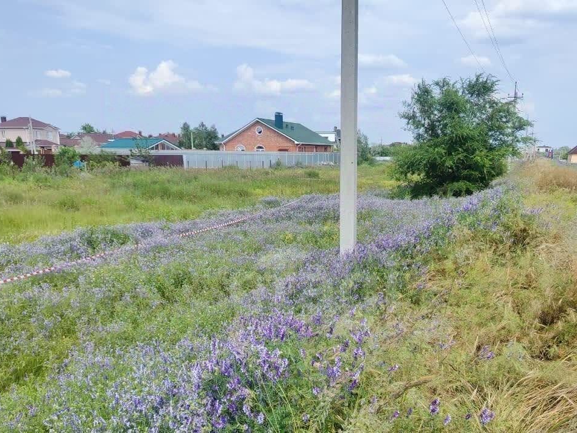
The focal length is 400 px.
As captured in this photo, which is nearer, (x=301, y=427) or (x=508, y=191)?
(x=301, y=427)

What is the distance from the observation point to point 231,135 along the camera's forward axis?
48.5 meters

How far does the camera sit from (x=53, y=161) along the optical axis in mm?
24449

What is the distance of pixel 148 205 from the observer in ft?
38.5

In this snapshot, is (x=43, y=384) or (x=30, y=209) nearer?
(x=43, y=384)

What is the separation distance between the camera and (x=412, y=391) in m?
2.04

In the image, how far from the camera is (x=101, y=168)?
20.3 metres

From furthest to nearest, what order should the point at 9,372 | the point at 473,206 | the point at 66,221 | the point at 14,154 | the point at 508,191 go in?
1. the point at 14,154
2. the point at 66,221
3. the point at 508,191
4. the point at 473,206
5. the point at 9,372

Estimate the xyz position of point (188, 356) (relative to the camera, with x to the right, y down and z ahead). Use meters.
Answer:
(-0.56, 0.79, 2.34)

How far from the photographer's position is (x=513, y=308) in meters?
3.02

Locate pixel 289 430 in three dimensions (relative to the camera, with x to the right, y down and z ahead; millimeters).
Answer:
(5, 923, 1748)

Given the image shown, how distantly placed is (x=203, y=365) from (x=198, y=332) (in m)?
1.03

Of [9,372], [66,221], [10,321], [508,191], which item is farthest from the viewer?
[66,221]

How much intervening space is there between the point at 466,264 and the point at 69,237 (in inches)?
240

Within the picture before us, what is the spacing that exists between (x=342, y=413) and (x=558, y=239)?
344 centimetres

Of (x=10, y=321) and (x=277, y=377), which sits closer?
(x=277, y=377)

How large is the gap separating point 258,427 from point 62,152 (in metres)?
30.3

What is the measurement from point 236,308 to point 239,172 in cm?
1792

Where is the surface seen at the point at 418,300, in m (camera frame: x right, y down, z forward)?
(1.10, 0.71, 3.35)

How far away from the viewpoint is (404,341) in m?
2.36

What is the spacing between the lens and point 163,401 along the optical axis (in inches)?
72.1

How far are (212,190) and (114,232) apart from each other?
769 centimetres

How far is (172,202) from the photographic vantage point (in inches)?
495
